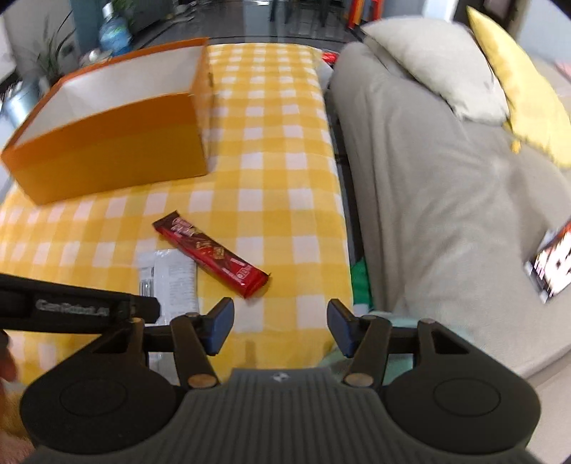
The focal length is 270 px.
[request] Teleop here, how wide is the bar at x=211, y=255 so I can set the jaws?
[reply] 28 mm
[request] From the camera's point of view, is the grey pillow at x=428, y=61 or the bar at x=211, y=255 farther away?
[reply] the grey pillow
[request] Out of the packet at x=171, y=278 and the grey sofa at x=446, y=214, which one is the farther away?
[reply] the grey sofa
